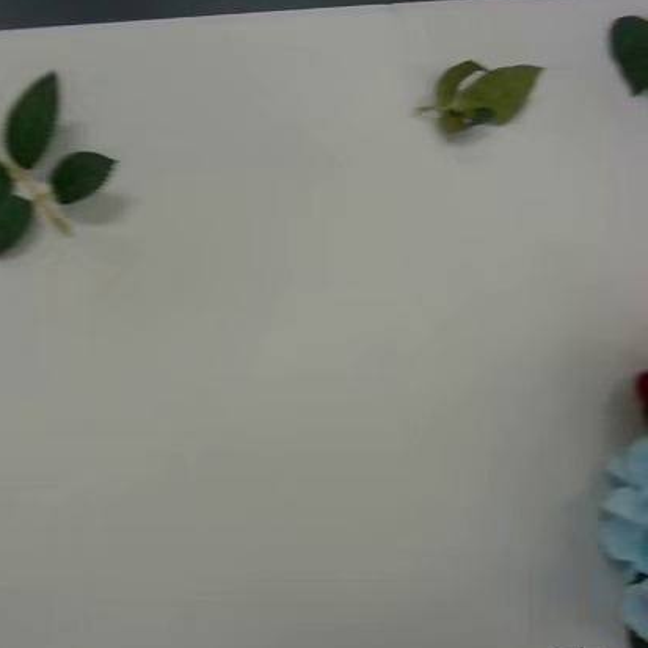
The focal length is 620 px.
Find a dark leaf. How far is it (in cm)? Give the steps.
Pixel: (29, 129)
Opposite edges: (17, 164), (47, 75)
Apparent size = √((47 - 17)² + (164 - 75)²) = 94 px
True size ≈ 5.6 cm
Distance = focal length × true size / apparent size = 620 × 5.6 / 94 = 36.9 cm
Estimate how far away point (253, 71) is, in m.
0.454
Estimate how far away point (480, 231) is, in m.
0.476
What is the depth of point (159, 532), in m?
0.353
